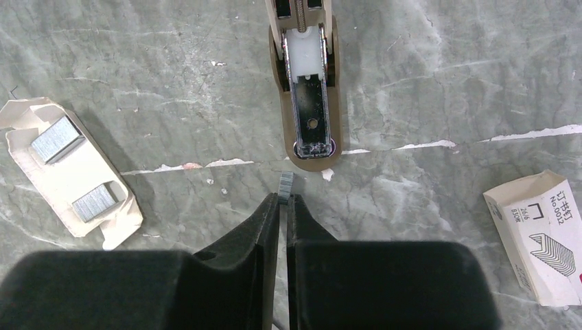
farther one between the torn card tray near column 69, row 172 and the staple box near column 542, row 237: the torn card tray
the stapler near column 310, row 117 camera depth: 13.0 cm
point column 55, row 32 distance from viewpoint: 14.8 cm
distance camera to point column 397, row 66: 13.8 cm
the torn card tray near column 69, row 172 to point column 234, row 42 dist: 11.3 cm
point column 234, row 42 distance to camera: 14.2 cm
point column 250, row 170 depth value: 15.3 cm
